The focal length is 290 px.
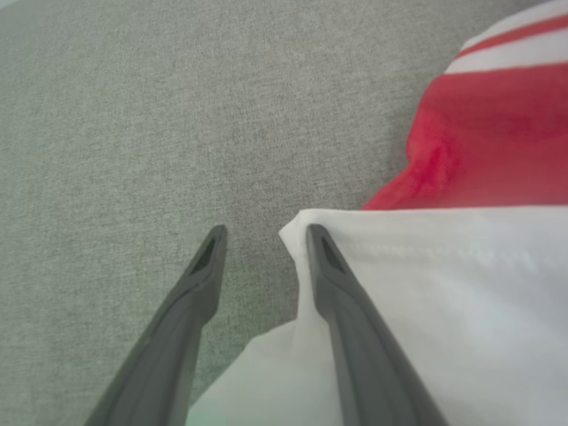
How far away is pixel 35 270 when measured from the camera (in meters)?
0.118

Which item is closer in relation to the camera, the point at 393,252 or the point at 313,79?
the point at 393,252

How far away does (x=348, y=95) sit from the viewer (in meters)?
0.126

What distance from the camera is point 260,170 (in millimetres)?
119

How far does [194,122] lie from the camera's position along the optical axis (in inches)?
5.17

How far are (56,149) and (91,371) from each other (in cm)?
11.1

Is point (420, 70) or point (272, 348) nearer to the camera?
point (272, 348)

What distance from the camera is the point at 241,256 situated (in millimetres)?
109

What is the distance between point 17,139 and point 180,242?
0.125m

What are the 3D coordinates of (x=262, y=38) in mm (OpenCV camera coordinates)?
(-11, -87, 144)

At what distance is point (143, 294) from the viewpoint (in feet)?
0.357

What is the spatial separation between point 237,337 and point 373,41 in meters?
0.141

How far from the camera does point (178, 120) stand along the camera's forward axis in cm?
13.3

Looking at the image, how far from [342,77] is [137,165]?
10.1 cm

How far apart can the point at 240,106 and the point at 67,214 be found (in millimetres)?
95

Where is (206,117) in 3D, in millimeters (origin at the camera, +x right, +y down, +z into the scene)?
(-36, -44, 131)

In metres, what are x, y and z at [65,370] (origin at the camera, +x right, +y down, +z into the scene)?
(-0.088, 0.063, 0.103)

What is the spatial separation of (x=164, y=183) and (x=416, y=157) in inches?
4.05

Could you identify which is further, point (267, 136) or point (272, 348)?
point (267, 136)

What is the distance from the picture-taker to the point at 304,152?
0.392 feet

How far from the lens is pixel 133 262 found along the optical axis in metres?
0.113
